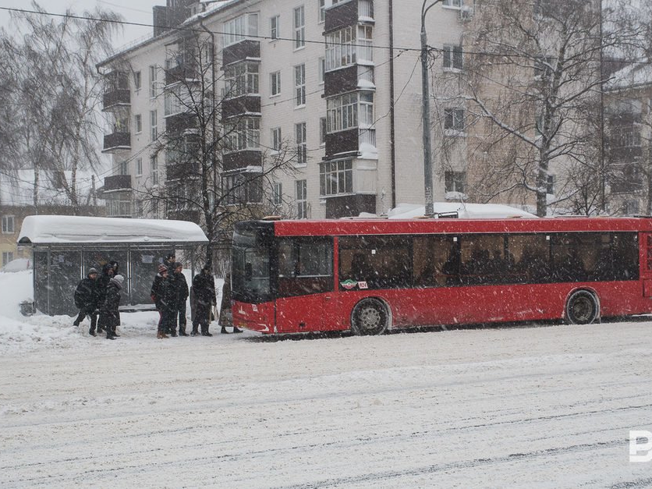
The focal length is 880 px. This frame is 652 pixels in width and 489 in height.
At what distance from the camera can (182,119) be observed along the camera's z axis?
87.4 feet

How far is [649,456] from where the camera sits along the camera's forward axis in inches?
278

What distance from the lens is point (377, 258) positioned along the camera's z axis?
61.7 feet

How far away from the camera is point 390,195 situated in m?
38.5

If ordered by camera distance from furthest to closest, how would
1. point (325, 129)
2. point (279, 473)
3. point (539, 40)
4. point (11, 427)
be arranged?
point (325, 129), point (539, 40), point (11, 427), point (279, 473)

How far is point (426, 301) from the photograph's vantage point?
62.5 feet

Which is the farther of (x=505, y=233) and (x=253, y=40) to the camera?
(x=253, y=40)

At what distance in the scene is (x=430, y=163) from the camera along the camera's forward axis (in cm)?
2375

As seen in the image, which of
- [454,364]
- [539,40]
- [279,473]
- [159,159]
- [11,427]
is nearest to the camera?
[279,473]

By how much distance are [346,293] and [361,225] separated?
151cm

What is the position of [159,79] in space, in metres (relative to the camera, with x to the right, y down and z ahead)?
(-9.84, -9.73, 52.18)

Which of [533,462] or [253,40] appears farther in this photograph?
[253,40]

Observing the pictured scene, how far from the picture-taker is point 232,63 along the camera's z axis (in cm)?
4296

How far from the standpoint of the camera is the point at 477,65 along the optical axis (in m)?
32.8

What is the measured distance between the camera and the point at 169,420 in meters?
8.82

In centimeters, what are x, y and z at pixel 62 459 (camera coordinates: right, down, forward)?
(-214, 175, 719)

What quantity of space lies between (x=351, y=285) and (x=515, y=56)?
16.4 metres

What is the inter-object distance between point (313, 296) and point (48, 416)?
31.0 feet

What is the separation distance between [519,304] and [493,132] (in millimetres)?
14557

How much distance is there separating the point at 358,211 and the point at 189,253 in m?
12.3

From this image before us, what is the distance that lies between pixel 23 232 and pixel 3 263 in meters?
58.7

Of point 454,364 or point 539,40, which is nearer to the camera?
point 454,364

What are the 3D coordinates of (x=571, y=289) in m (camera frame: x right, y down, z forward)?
(5.65, 1.04, 20.28)
